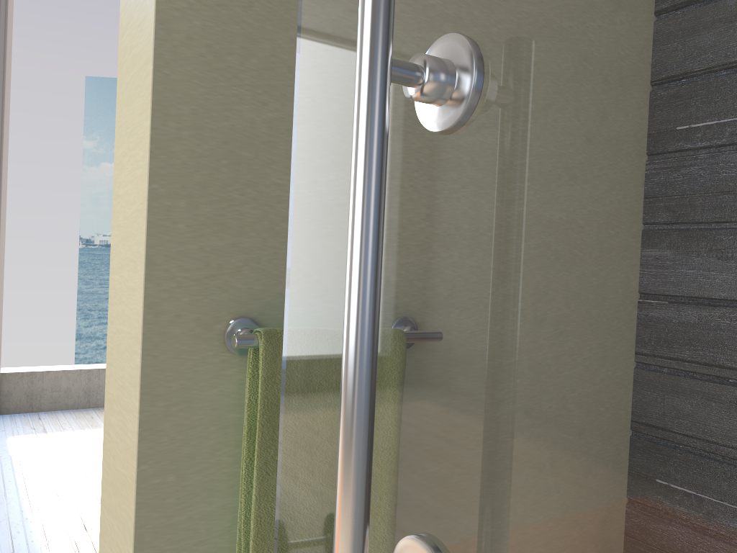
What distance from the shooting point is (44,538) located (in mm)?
2297

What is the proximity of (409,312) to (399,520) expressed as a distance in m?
0.11

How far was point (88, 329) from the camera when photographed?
32.7 meters

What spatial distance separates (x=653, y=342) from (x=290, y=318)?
0.28 meters

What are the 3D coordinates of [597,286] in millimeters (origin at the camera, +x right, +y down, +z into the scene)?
(82, 4, 230)

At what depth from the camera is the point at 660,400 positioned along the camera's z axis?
0.21 metres

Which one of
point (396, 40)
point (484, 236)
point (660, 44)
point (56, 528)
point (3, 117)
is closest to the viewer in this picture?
point (660, 44)

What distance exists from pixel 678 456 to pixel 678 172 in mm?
90

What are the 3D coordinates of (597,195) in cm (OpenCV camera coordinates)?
(8, -3, 23)

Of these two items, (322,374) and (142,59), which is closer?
(322,374)

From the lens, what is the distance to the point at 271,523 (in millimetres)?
726

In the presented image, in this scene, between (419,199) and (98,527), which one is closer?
(419,199)

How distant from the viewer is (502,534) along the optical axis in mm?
266

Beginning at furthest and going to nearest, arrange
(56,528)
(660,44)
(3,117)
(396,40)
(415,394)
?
(3,117), (56,528), (396,40), (415,394), (660,44)

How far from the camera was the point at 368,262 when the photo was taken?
27 cm

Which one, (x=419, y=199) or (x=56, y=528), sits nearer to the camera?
(x=419, y=199)

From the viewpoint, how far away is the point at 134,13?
2.57 ft

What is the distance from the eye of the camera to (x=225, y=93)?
0.74 meters

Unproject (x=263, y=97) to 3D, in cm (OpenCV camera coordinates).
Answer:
(-13, -21, 77)

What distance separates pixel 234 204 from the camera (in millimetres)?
753

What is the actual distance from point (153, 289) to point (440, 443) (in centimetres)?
49

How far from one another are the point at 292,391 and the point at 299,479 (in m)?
0.06

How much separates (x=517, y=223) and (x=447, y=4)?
0.12m
